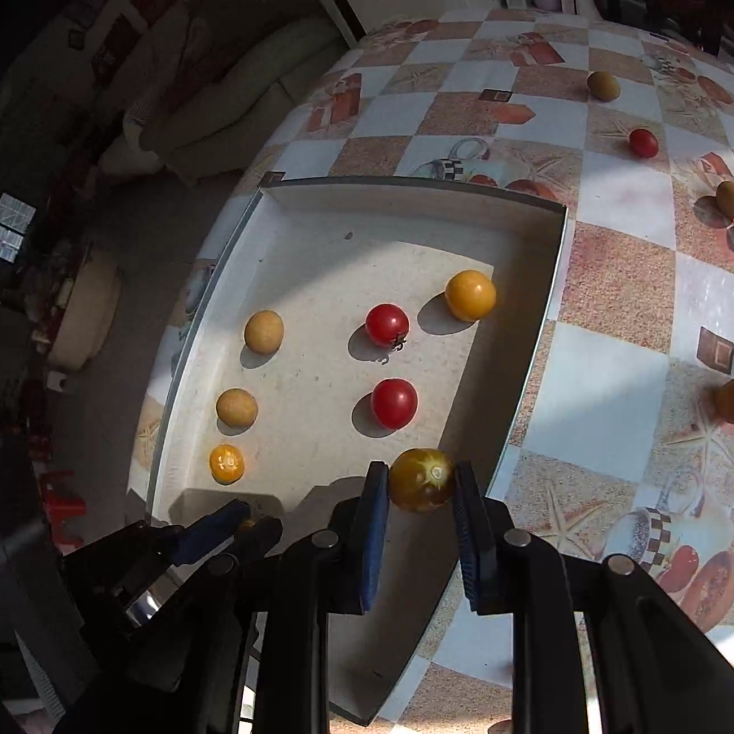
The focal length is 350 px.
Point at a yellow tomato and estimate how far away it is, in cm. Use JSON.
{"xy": [469, 291], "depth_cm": 15.7}
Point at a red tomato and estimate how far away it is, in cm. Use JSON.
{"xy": [393, 401], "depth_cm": 16.0}
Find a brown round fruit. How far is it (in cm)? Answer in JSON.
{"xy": [265, 330], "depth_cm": 19.0}
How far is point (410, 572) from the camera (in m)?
0.162
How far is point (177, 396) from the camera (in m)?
0.202
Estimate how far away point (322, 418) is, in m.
0.191
